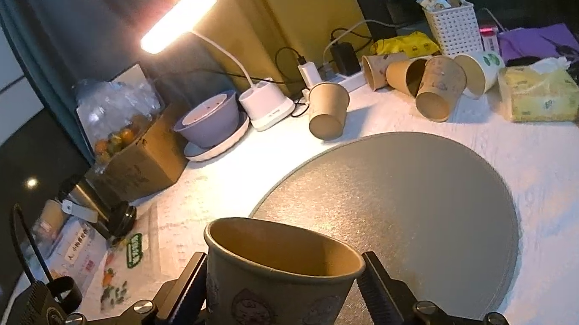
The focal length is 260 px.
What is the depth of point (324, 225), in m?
0.280
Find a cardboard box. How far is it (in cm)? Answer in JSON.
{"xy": [150, 164], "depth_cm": 51.0}
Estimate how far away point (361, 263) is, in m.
0.100
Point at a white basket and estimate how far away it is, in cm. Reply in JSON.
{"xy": [455, 27], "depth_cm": 34.9}
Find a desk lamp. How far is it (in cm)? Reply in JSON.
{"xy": [265, 103], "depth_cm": 56.5}
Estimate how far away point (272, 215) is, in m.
0.336
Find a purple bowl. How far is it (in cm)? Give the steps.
Position in the image: (208, 124)
Endpoints: (187, 139), (237, 104)
Size in the image = √((237 − 187)² + (139 − 104)²) = 61 px
True size ≈ 13.4 cm
Depth = focal length × true size ÷ size in the image = 260 × 13.4 ÷ 61 = 57.1 cm
